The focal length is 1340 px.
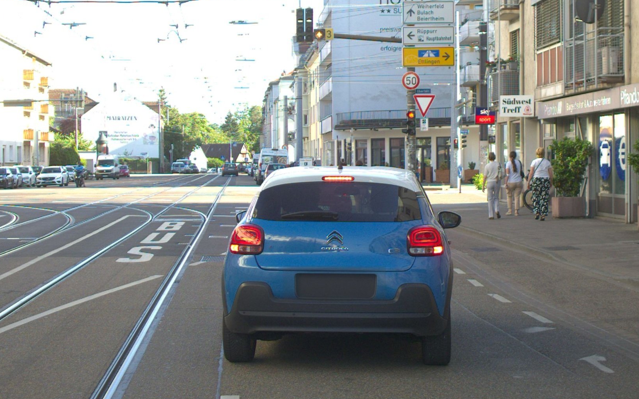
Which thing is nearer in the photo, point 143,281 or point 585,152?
point 143,281

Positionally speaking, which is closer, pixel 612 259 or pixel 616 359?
pixel 616 359

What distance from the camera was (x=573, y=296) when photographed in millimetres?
15630

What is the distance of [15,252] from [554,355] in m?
13.3

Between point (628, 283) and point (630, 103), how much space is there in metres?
11.5

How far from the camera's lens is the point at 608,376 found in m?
9.65

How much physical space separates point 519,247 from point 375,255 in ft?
50.3

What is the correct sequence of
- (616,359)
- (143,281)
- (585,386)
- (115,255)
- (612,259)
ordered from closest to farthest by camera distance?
(585,386), (616,359), (143,281), (612,259), (115,255)

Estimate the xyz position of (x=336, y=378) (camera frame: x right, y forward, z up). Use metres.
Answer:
(0.12, 9.48, -1.25)

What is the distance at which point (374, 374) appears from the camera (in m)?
9.59

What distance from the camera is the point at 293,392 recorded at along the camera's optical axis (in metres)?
8.97

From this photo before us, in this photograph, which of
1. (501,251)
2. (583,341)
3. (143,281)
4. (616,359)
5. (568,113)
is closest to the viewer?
(616,359)

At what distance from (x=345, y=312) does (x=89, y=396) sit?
182 cm

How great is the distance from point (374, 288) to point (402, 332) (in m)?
0.35

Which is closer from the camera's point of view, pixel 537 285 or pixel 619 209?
pixel 537 285

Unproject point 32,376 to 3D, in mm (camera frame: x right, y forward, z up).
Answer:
(-2012, 9444, -1237)

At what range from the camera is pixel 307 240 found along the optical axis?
9.34 m

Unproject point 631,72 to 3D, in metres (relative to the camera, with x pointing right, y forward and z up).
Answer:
(6.71, 28.95, 2.71)

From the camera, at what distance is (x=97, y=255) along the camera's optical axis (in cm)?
2135

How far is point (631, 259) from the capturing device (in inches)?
780

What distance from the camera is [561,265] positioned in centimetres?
2011

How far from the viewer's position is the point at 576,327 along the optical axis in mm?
12753

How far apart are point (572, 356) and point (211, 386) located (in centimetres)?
319
